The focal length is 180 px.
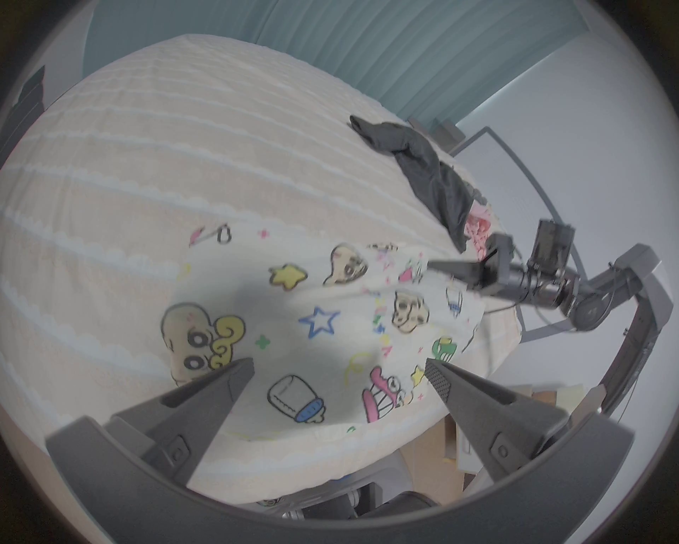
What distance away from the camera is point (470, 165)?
3.558ft

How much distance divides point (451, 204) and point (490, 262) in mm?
318

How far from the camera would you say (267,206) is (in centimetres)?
19.8

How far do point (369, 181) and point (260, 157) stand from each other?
0.215 m

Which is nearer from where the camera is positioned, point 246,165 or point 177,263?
point 177,263

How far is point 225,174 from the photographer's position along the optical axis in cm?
18.1

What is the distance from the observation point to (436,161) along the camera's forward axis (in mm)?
468

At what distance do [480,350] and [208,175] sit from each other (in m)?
0.612

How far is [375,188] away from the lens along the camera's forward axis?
34.5 centimetres

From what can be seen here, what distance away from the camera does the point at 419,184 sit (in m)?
0.447

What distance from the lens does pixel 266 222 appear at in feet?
0.621

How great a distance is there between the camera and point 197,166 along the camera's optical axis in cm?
16.3

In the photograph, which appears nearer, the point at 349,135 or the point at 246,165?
the point at 246,165

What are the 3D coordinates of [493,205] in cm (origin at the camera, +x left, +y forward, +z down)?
(-100.8, 92.9, -43.5)

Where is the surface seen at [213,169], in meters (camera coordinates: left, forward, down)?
(0.150, 0.174, -0.122)

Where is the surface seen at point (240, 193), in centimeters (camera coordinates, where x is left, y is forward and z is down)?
(11.3, 18.4, -9.0)

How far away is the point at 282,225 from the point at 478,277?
0.833 ft

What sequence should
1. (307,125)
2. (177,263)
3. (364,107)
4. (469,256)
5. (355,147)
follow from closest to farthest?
(177,263) < (307,125) < (355,147) < (469,256) < (364,107)

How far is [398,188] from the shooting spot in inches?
16.10

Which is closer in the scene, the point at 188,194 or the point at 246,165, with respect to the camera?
the point at 188,194

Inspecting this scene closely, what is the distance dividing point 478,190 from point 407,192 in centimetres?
58.8

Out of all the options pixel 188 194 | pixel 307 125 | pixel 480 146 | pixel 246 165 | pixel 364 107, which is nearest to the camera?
pixel 188 194

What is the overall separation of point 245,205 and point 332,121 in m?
0.384
